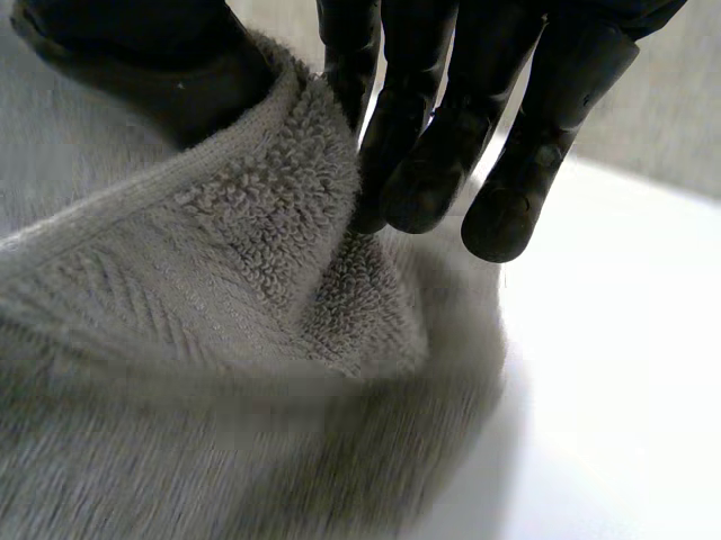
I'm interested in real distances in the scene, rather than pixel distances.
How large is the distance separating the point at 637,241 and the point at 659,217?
0.087 metres

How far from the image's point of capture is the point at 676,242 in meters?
0.435

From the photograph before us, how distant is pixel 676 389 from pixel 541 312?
0.090 metres

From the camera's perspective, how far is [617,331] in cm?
30.3

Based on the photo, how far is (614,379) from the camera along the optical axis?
0.883 feet

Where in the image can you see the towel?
[225,339]

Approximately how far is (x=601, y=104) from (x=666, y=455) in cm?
48.8

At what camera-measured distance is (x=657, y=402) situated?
261 mm

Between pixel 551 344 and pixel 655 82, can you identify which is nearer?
pixel 551 344

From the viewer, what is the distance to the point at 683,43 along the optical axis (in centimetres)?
51.2

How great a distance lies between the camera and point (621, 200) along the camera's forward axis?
499mm

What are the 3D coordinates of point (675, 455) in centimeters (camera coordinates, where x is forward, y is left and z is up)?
(23.6, -17.1, -10.2)

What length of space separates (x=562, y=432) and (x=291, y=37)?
2.510ft

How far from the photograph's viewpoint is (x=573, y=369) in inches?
10.69

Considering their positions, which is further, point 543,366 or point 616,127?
point 616,127

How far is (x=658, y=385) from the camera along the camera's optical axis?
0.271 meters

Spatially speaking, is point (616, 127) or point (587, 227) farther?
point (616, 127)

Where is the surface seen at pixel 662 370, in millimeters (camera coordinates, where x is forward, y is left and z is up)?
(280, -195, -67)
